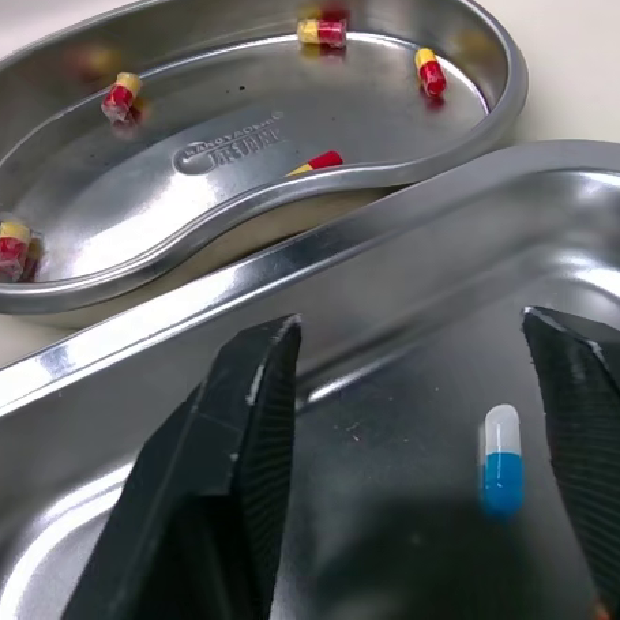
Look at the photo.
Q1. Is the paired blue-white capsule located at (x=502, y=442) farther from the camera than the small red-yellow capsule located at (x=323, y=33), or is it the other way around?
A1. the small red-yellow capsule

Q2. Let me check the distance from the paired blue-white capsule located at (x=502, y=442) to the small red-yellow capsule located at (x=323, y=33). (in centimetres) No need to be exact.
A2. 17 centimeters

